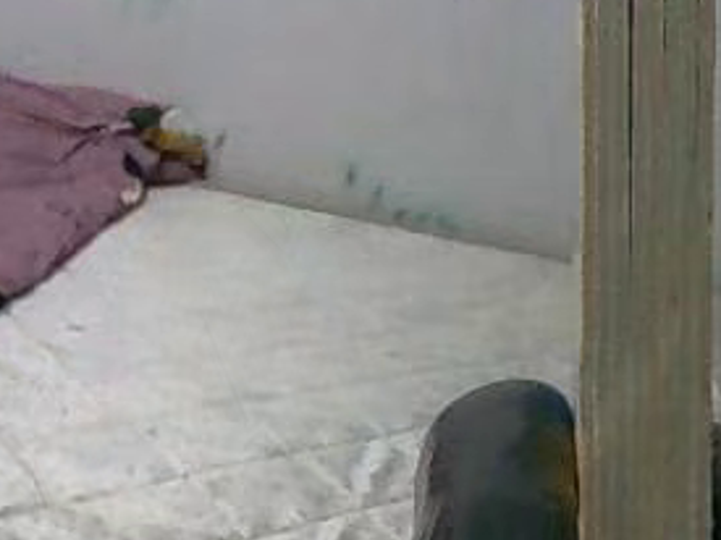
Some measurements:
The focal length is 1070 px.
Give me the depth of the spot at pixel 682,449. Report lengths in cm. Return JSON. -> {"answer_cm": 6.2}
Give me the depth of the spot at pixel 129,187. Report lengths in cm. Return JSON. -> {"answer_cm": 142.5}
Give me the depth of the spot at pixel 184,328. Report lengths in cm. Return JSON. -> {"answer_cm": 110.1}
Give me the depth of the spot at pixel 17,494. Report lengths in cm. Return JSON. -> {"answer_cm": 80.5}
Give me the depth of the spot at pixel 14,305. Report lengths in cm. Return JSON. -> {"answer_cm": 109.7}
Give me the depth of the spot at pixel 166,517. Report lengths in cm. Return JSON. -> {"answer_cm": 79.7}
